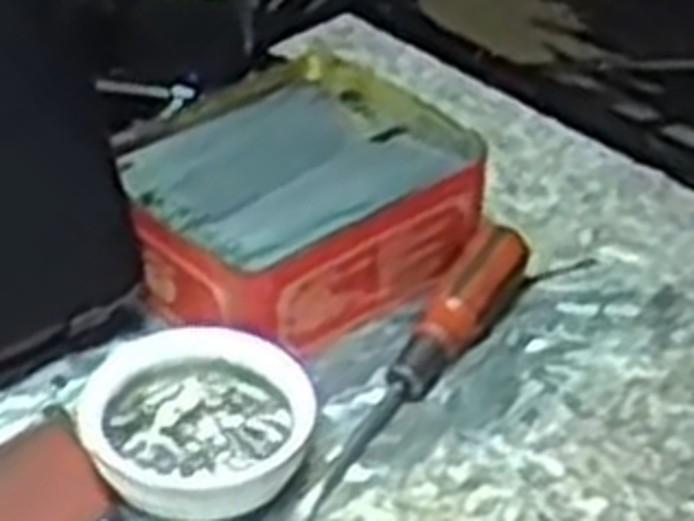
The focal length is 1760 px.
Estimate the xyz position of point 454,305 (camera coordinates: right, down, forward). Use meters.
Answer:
(0.037, 0.016, 0.635)

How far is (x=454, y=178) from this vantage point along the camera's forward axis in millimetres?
651

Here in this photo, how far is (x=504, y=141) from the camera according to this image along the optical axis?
766 mm

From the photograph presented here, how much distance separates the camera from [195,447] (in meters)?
0.581

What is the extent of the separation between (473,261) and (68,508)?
0.578 feet

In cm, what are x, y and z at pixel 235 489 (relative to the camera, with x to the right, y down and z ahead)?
(-3.5, 7.2, 56.0)

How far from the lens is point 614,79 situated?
83.5 cm

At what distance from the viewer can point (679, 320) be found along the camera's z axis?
26.02 inches

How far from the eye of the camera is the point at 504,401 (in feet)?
2.032

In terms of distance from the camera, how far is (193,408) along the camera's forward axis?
0.595m

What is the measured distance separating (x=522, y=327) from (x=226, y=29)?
188mm

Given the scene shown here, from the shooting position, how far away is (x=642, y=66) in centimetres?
83.5

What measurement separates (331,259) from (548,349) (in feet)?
0.280

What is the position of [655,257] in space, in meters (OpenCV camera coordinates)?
(0.116, -0.001, 0.696)

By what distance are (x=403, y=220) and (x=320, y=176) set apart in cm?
4.4

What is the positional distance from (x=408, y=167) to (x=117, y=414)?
15.7 centimetres

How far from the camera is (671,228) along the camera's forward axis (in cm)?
70.9
